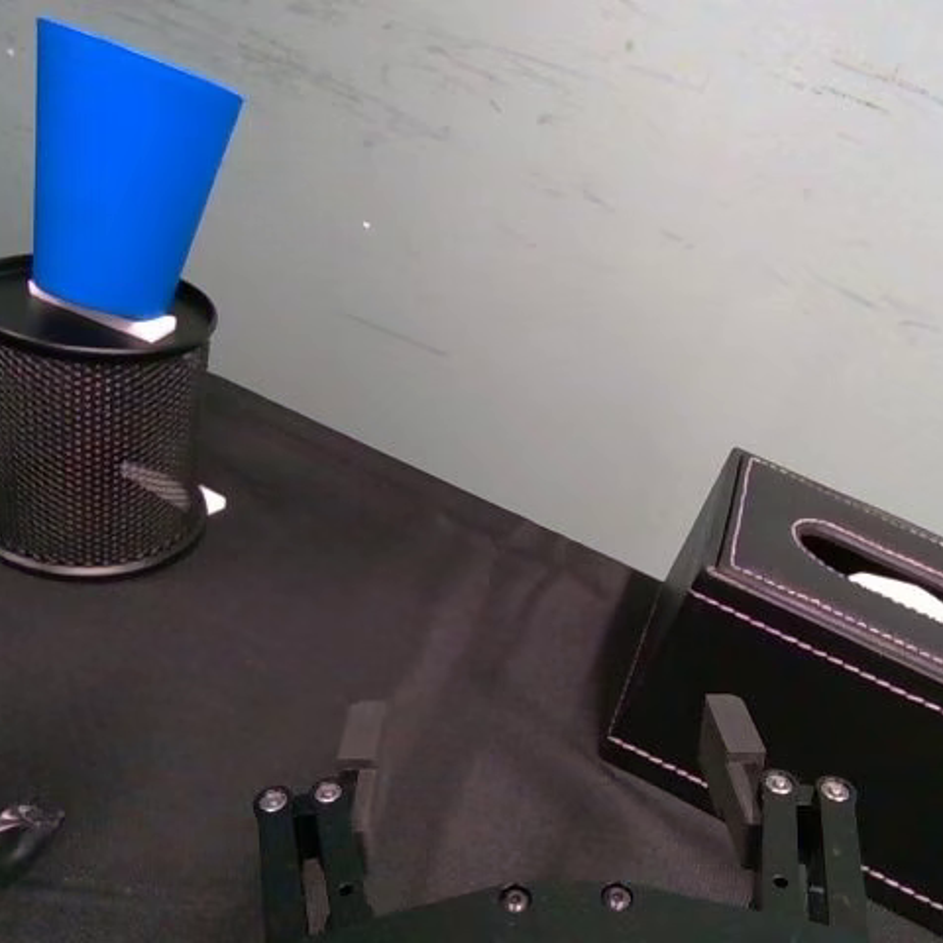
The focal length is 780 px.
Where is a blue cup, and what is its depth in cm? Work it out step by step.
Pixel: (120, 167)
Edges: (63, 306), (143, 53)
Apparent span = √((143 − 63)² + (306 − 53)²) = 265 px
Real span ≈ 8.5 cm
Distance = focal length × real span ÷ apparent span = 780 × 8.5 ÷ 265 = 25.0 cm
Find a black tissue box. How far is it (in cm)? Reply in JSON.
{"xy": [881, 668], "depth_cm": 24.3}
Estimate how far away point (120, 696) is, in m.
0.253
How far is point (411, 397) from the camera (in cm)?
76.9
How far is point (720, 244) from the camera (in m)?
0.627
